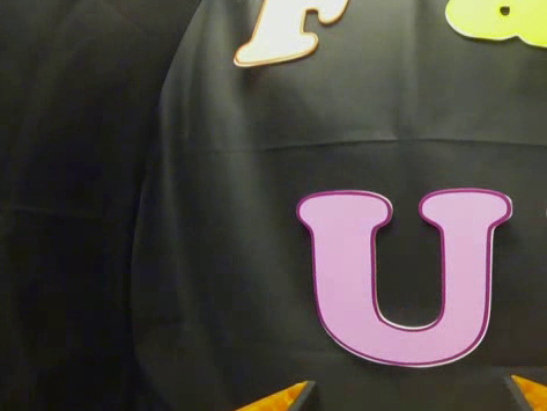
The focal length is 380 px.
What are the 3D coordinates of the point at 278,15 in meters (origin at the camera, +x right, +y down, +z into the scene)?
(-0.026, -0.415, 0.646)

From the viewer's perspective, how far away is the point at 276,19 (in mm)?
646

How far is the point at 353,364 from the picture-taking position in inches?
19.95

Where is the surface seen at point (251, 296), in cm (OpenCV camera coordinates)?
(-4.3, 16.5, 59.3)

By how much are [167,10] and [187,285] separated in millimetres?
590

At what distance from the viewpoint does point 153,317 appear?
2.114 feet

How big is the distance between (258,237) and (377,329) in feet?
0.793

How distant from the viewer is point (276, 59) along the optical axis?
0.622 metres

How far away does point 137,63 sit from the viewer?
60.2 centimetres

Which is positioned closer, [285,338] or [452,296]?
[452,296]

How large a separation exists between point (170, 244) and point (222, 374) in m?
0.282

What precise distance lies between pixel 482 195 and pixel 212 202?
43.4 centimetres

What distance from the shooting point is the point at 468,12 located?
0.488 m

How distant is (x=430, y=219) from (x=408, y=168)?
89 mm

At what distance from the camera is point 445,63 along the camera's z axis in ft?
1.614

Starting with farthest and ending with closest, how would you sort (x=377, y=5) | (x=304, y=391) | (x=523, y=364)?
(x=377, y=5), (x=523, y=364), (x=304, y=391)

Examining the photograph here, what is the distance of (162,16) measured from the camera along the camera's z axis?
63.0 centimetres

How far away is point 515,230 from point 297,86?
1.406 ft

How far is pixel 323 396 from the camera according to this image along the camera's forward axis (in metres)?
0.533

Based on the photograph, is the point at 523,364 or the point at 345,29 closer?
the point at 523,364

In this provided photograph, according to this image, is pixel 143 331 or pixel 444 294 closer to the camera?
pixel 444 294

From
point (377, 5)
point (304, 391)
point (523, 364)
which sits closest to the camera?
point (304, 391)

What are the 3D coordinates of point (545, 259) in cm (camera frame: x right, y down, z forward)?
(35.2, 8.4, 38.6)
